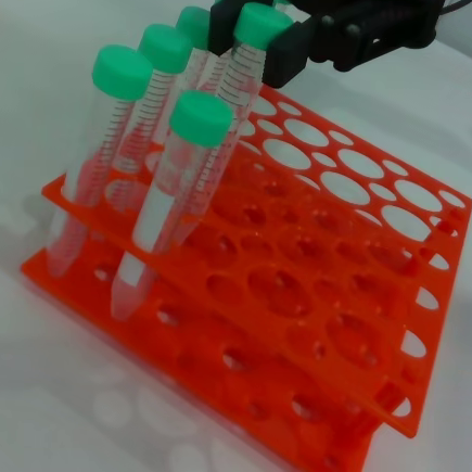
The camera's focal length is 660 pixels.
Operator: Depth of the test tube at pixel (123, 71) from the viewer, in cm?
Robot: About 22.8 cm
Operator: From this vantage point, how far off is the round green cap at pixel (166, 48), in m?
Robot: About 0.255 m
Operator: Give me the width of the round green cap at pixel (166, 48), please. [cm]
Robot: About 2.0 cm
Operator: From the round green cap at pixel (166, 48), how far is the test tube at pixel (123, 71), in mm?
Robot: About 35 mm
